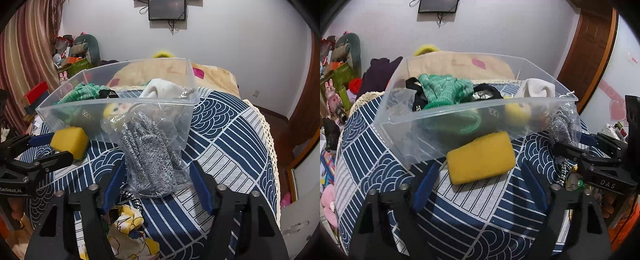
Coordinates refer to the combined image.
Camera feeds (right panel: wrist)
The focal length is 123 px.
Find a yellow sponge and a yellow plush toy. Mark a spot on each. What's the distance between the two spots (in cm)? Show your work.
Yellow sponge: pixel (481, 159), depth ≈ 10.7 cm
Yellow plush toy: pixel (517, 114), depth ≈ 11.7 cm
Offset in the image plane ≈ 5.5 cm
Depth offset = 11.7 − 10.7 = 1.0 cm
Distance = √(offset in the image plane² + depth offset²) = √(5.5² + 1.0²) = 5.6 cm
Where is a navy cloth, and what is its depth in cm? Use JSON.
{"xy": [480, 215], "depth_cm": 10.0}
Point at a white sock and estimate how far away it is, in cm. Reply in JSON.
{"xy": [537, 88], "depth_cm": 17.0}
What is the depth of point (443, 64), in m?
0.193
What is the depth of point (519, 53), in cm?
142.5
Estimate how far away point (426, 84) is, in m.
0.133
